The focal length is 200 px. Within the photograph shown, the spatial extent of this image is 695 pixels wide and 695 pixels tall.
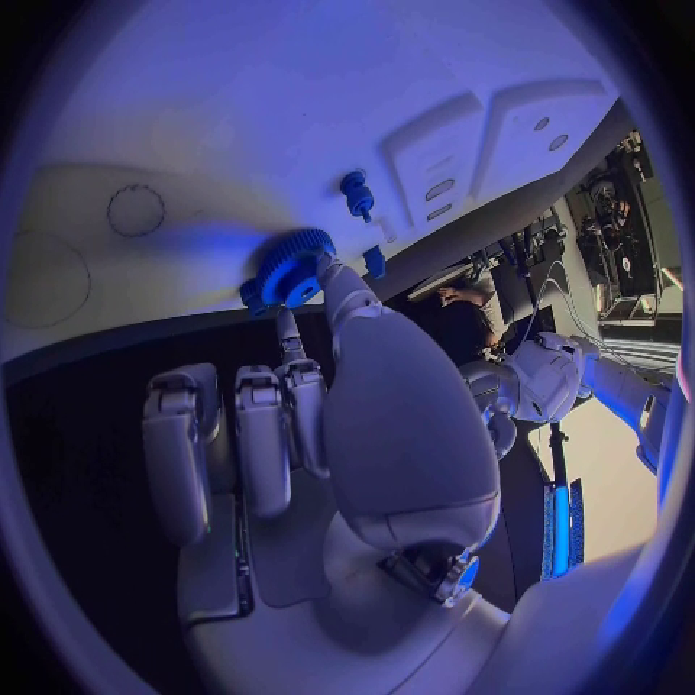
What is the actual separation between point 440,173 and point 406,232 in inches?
3.49

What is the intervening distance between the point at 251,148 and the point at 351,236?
10.9cm

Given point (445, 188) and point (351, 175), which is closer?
point (351, 175)

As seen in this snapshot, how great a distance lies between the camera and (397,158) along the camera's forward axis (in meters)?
0.07

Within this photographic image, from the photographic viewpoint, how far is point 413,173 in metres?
0.09

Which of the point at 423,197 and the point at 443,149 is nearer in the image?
the point at 443,149

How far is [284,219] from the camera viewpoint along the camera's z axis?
9.7 cm

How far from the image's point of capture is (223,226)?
0.08m

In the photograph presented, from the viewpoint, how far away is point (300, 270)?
0.12m

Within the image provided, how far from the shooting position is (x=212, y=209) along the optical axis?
0.07 m

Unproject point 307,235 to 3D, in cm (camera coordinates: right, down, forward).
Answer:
(-2.2, -5.6, 11.4)

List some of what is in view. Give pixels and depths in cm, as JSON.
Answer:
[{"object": "gear", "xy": [296, 267], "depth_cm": 12.0}]

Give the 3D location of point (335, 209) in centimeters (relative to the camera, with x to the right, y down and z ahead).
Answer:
(-0.4, -6.8, 10.9)

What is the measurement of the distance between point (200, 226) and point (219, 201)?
0.047ft

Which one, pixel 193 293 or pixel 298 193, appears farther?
pixel 193 293

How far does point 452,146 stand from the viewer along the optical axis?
0.07 m

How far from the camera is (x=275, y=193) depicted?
3.04 inches

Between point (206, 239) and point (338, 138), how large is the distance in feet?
0.24
